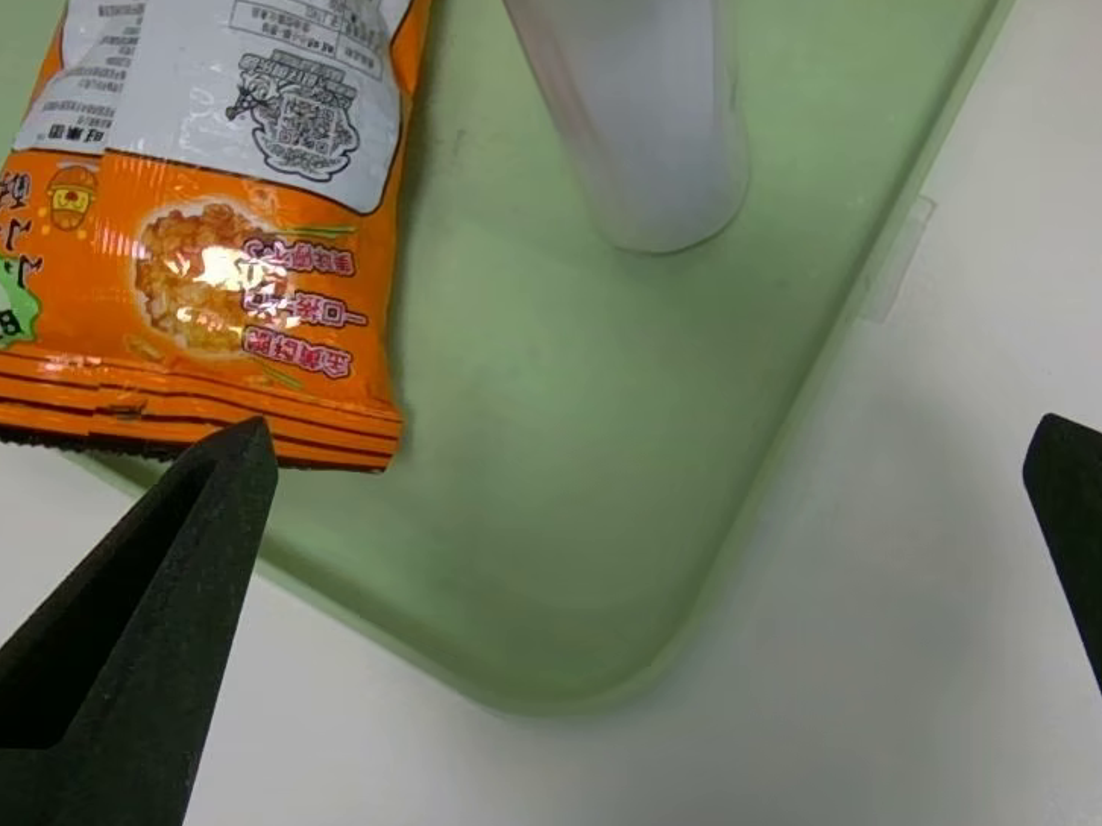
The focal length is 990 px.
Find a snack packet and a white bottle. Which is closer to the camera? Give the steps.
Snack packet: pixel (166, 292), depth ~ 20.3 cm
White bottle: pixel (618, 8), depth ~ 14.4 cm
Depths: 14.4 < 20.3
Closer: white bottle
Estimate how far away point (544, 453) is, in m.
0.22
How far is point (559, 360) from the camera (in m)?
0.22
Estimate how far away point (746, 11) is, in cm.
23.3
